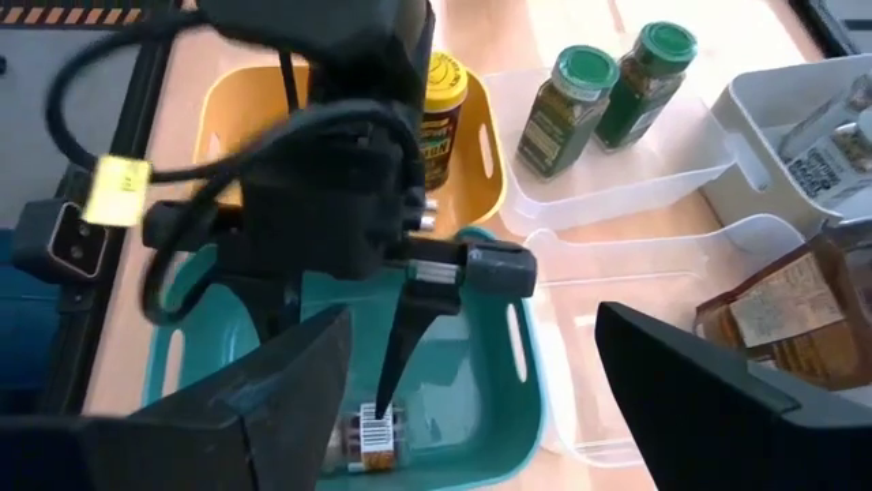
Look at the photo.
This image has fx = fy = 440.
Decreasing the gripper's distance from the yellow tray at (239, 101) requires a lateral move to the left.
Direction to move the gripper sideways, toward the small barcoded jar at (365, 439): left.
The teal tray at (504, 411) is placed, relative to the yellow tray at (239, 101), to the right in this shot.
the location of the yellow jar at (439, 115) relative to the yellow tray at (239, 101), in camera left/right, up/down, forward/back: 6.1 inches to the right, 0.9 inches down and 1.5 inches back
In this shot, the vertical image direction of the teal tray at (504, 411) with respect to the yellow tray at (239, 101) is down.
The answer for where the yellow jar at (439, 115) is vertically in the image relative to the small barcoded jar at (365, 439) is up.
